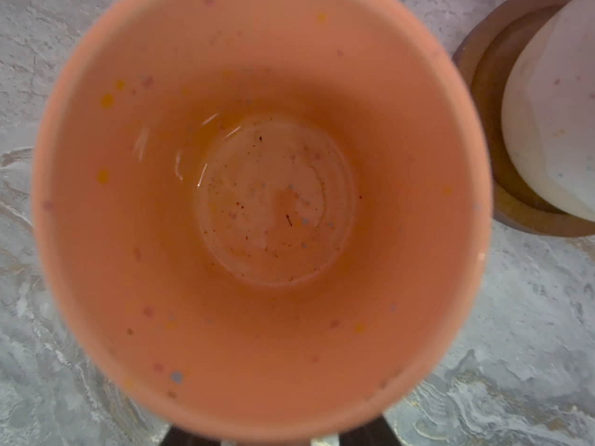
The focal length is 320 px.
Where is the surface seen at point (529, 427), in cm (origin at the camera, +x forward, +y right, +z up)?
(16.7, 11.2, -9.2)

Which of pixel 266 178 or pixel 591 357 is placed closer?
pixel 266 178

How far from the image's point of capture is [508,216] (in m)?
0.153

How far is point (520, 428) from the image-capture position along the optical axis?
0.167m

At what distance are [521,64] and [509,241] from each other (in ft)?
0.252

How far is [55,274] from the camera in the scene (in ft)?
0.198

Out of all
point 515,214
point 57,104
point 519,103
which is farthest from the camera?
point 515,214

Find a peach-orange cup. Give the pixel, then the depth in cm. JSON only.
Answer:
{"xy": [256, 198], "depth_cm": 14.5}

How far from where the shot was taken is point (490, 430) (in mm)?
167

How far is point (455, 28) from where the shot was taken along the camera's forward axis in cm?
15.6

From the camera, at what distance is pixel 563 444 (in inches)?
6.63

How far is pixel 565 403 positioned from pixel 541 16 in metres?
0.172

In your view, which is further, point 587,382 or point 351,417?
point 587,382

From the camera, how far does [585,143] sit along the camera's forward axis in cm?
10.3

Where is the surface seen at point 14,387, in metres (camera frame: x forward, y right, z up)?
(0.159, -0.145, -0.078)

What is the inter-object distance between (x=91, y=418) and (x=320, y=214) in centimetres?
15.0

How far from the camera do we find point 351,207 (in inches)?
5.61

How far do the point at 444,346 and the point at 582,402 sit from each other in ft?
0.534
